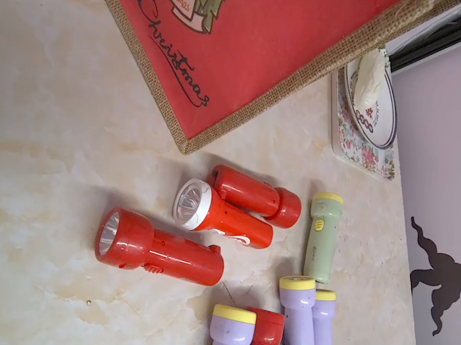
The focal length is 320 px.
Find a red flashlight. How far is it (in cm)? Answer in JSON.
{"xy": [131, 245], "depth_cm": 25.0}
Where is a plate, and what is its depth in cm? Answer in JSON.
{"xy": [376, 120], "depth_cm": 65.4}
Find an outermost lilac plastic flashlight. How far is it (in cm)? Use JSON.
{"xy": [326, 299], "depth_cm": 41.8}
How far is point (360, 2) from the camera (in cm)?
18.5
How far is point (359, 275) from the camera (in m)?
0.56
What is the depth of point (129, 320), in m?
0.29
